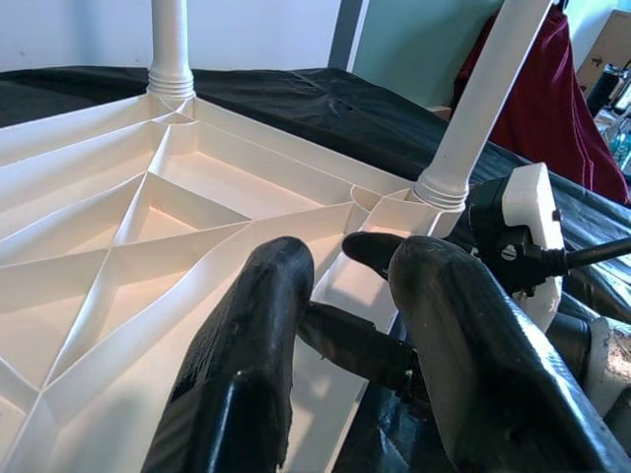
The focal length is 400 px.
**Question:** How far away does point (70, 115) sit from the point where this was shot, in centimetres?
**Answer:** ~32.5 cm

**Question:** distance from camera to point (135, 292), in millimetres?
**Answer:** ~248 mm

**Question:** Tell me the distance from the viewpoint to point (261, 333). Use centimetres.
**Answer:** ~6.2 cm

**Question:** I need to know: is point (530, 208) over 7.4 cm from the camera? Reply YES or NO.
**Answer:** YES

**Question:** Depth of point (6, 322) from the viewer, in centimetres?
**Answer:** ~19.9 cm

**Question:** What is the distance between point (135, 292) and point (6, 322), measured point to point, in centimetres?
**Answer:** ~6.6 cm

